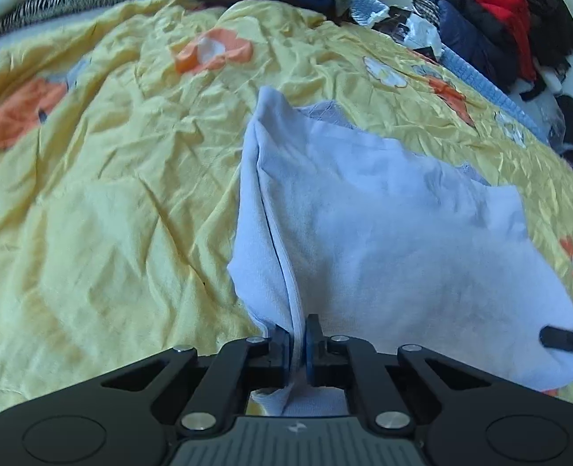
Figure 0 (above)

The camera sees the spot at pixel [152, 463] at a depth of 44 millimeters.
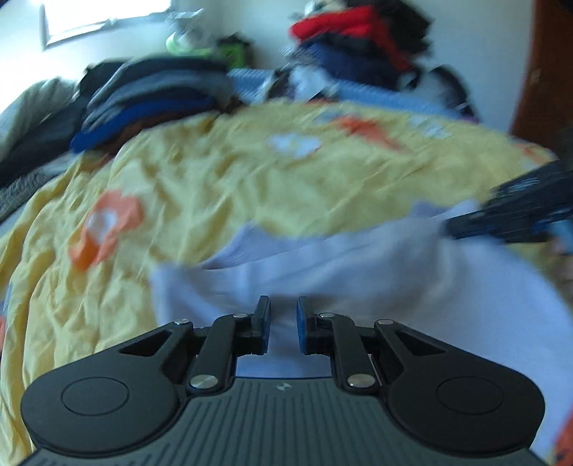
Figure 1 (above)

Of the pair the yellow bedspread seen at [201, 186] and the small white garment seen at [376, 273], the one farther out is the yellow bedspread.
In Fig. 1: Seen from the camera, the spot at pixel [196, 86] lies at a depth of 348 millimeters.
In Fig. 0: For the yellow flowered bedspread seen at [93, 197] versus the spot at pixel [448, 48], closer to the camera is the yellow flowered bedspread seen at [93, 197].
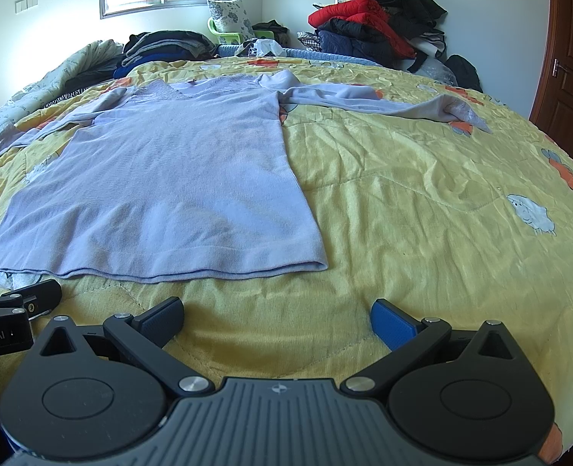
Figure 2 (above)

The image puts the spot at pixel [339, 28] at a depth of 1355 millimeters.
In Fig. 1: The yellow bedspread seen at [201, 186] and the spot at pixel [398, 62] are 1507 millimeters apart.
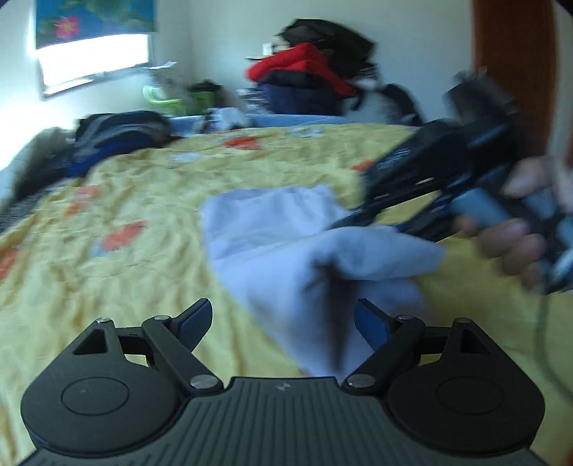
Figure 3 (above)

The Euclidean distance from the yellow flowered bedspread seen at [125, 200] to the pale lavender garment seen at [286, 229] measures 301 millimeters.
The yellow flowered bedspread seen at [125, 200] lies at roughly 397 millimeters from the camera.
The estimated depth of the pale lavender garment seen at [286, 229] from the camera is 279 millimeters.
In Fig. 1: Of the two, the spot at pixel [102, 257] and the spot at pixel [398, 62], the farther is the spot at pixel [398, 62].
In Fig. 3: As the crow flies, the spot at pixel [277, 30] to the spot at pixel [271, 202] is 2342 millimeters.
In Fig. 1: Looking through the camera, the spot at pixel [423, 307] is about 160 millimeters away.
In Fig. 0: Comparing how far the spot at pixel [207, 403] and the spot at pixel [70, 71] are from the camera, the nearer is the spot at pixel [207, 403].
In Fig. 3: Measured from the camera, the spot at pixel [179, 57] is 2104 millimeters away.
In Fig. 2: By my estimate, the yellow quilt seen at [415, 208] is 211 millimeters from the camera.
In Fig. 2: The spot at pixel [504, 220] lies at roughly 208 millimeters from the camera.
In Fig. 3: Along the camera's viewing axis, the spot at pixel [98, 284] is 236 millimeters out.
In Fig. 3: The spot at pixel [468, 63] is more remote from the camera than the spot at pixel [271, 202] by 1074 millimeters.
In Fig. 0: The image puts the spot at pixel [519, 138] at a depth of 515 millimeters.
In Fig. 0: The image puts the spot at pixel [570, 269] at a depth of 322 millimeters.
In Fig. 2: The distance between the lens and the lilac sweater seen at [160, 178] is 227 millimeters.
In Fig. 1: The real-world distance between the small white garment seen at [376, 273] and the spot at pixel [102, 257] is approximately 203 millimeters.
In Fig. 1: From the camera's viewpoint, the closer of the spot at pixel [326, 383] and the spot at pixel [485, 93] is the spot at pixel [326, 383].
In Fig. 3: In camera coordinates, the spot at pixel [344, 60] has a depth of 1471 millimeters.
